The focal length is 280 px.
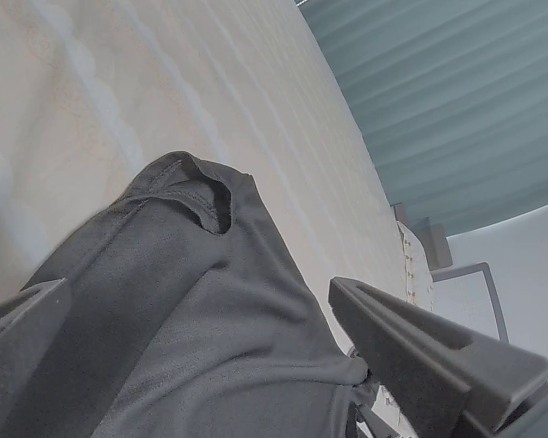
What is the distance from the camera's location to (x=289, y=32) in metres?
0.61

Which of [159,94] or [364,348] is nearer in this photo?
[364,348]

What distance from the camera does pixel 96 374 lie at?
0.11 m

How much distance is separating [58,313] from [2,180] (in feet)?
0.20

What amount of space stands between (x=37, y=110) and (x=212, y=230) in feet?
0.43

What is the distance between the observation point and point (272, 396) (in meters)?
0.23

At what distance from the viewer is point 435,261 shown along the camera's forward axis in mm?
1708

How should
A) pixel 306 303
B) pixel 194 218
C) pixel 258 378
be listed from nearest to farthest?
pixel 194 218, pixel 258 378, pixel 306 303

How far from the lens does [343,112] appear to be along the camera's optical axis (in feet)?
3.02

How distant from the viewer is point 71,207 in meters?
0.11

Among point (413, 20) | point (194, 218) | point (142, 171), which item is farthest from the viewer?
point (413, 20)

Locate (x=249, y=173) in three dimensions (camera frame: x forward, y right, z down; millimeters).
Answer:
(259, -22, -41)

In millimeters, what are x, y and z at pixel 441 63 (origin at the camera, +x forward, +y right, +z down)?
(1202, 868, -689)

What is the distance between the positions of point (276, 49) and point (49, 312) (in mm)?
509

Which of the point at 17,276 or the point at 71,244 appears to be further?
the point at 71,244

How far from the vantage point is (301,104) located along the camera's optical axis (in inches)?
19.05

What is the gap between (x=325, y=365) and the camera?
31.4 centimetres

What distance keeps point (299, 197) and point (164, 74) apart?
226mm

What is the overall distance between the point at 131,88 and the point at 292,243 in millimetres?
222

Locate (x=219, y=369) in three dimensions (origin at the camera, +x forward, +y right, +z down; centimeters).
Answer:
(17.9, -3.1, 10.0)

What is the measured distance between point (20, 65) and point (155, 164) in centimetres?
9.5

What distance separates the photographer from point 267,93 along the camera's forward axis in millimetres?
347

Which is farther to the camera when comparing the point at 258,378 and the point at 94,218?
the point at 258,378
